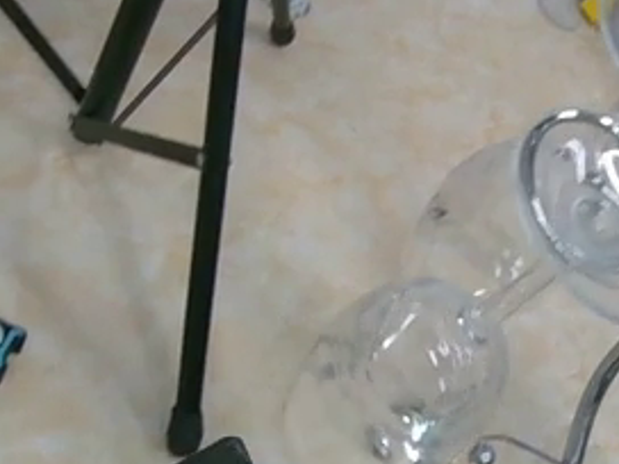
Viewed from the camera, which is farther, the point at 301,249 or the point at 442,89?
the point at 442,89

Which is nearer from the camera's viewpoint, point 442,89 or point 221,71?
point 221,71

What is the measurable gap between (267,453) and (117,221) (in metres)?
0.17

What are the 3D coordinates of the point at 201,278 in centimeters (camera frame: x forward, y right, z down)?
(51.4, -5.0, 2.4)

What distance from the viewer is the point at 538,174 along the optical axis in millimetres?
268

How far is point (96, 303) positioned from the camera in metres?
0.59

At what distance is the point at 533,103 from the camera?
0.88 m

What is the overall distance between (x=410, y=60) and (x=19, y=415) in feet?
1.47

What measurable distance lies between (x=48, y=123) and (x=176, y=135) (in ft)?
0.25

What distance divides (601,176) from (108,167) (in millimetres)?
422

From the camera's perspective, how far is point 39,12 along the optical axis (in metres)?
0.70

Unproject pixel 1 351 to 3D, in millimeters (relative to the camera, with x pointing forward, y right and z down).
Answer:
(529, -146, 60)

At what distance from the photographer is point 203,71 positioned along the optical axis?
0.73 metres

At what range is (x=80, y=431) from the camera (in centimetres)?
53.8

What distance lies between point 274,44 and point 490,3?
0.27 metres

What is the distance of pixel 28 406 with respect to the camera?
21.10 inches

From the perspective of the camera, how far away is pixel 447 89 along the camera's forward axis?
2.758ft

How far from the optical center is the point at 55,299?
57.8 cm

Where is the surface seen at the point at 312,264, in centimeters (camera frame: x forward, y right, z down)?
(66.8, 0.5, 2.2)

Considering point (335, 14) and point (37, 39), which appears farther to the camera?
point (335, 14)

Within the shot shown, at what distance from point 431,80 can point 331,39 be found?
0.09 m

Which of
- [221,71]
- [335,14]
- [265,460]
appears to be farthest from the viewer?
[335,14]

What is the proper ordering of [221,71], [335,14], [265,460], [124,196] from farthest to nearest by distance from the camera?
[335,14], [124,196], [265,460], [221,71]
